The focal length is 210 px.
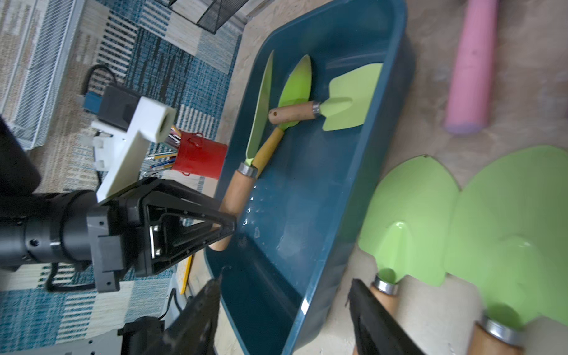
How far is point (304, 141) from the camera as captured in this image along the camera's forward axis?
0.319 m

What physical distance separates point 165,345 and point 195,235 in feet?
0.531

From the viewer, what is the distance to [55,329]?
0.576 metres

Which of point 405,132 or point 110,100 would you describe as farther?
point 405,132

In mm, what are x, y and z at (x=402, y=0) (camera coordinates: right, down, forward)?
(87, -122, 152)

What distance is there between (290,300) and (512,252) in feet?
0.729

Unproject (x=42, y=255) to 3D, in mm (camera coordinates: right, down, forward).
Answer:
(-196, 59, 172)

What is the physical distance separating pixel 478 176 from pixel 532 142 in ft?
0.115

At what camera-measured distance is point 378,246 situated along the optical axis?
19.3 cm

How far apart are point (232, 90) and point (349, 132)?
469 millimetres

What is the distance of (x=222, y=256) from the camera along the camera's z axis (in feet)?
1.145

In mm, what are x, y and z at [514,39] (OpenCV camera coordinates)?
(174, -97, 155)

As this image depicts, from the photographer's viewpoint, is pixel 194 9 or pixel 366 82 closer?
pixel 366 82

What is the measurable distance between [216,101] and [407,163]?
2.134 feet

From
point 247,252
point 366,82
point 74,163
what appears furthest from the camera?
point 74,163

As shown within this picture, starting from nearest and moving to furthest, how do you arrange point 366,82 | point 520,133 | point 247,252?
point 520,133, point 366,82, point 247,252

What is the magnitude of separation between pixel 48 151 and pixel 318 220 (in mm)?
658

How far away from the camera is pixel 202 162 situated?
50.6 centimetres

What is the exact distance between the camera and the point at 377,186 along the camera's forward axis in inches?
8.46

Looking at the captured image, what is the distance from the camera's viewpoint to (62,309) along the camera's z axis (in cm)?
57.6

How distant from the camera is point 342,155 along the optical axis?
0.849ft

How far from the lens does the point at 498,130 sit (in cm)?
15.4
